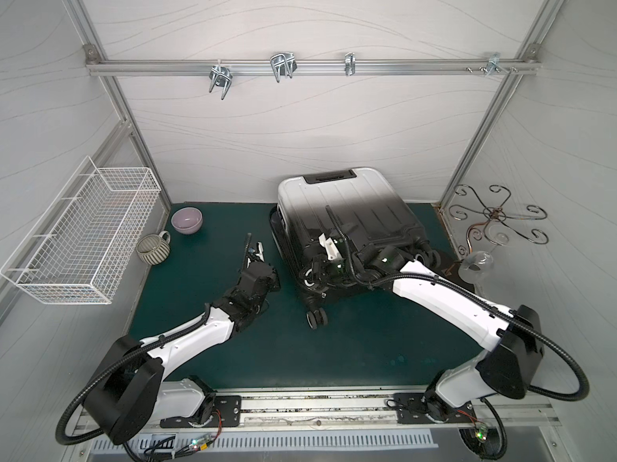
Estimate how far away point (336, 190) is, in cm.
97.8
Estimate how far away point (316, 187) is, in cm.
99.0
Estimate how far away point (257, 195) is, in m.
1.223
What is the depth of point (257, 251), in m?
0.753
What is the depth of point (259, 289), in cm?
65.8
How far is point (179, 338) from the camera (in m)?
0.492
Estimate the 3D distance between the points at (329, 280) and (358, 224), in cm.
25.7
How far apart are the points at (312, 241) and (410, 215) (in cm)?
33.7
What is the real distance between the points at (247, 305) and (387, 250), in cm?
33.1
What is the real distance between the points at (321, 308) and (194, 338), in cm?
45.2
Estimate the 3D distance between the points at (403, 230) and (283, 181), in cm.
42.4
